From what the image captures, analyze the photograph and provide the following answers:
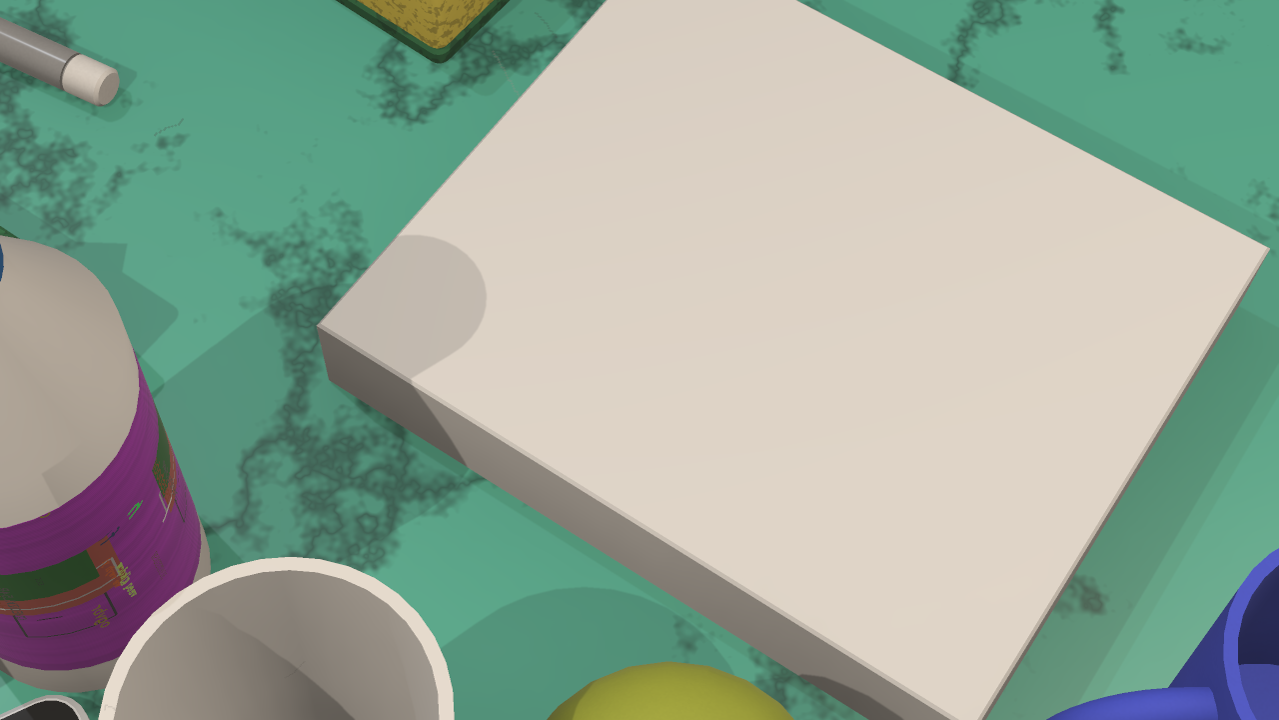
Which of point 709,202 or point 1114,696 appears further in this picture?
point 709,202

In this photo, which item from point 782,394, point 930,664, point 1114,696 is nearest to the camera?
point 1114,696

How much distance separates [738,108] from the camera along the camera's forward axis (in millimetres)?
543

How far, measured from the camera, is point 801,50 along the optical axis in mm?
554

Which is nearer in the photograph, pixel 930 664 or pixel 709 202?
pixel 930 664

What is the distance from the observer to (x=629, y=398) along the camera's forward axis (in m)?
0.50

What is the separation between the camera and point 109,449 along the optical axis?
41.1cm

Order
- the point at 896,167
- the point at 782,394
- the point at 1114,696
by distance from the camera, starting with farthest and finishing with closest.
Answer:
the point at 896,167 > the point at 782,394 > the point at 1114,696

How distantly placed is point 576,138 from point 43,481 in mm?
192

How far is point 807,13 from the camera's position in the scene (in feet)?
1.84

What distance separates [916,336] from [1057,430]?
43 millimetres

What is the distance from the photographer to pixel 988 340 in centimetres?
50.8

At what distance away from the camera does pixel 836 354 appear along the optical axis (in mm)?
505

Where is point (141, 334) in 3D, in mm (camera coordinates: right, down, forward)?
(-135, -7, 537)

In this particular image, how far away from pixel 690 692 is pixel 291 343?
0.564ft

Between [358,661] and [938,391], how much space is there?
16.3 cm

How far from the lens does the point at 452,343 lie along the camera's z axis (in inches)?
19.82

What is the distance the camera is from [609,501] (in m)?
0.48

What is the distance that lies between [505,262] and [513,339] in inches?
0.92

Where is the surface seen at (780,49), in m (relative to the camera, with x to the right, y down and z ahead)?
(0.040, -0.087, 0.554)

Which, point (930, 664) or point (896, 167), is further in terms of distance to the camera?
point (896, 167)

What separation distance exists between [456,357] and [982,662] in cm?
15.0

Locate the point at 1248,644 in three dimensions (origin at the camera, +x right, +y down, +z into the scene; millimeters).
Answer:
(148, 69, 480)
